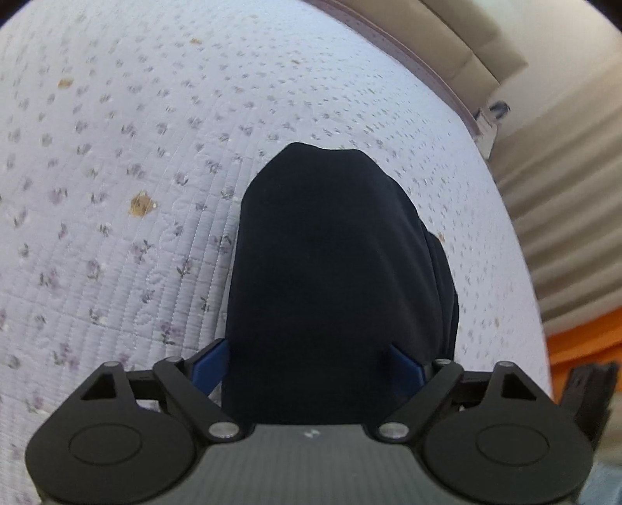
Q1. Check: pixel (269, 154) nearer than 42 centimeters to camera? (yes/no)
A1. yes

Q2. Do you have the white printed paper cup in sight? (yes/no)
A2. no

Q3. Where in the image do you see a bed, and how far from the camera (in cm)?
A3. (117, 194), 20.1 centimeters

